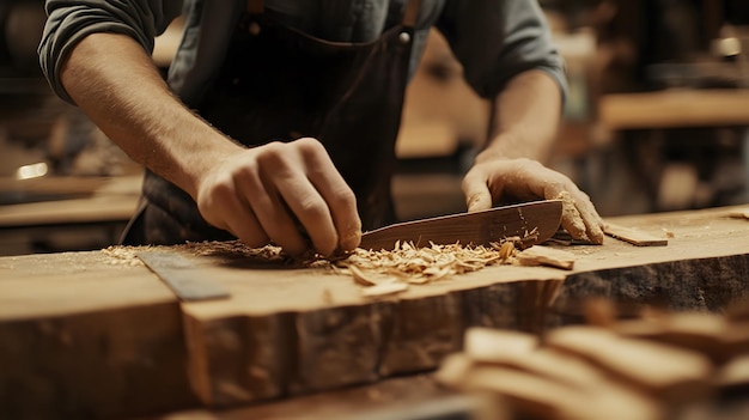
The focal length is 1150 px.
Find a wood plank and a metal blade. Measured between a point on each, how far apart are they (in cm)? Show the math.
Wood plank: pixel (633, 236), depth ≈ 117.7 cm
Metal blade: pixel (474, 226), depth ≈ 112.9 cm
Difference in the image plane ≈ 16.7 cm
Depth difference = 117.7 - 112.9 = 4.8 cm
Distance = √(difference in the image plane² + depth difference²) = √(16.7² + 4.8²) = 17.4 cm
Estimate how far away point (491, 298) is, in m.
0.975
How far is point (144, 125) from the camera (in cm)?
115.3
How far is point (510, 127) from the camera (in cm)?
144.2
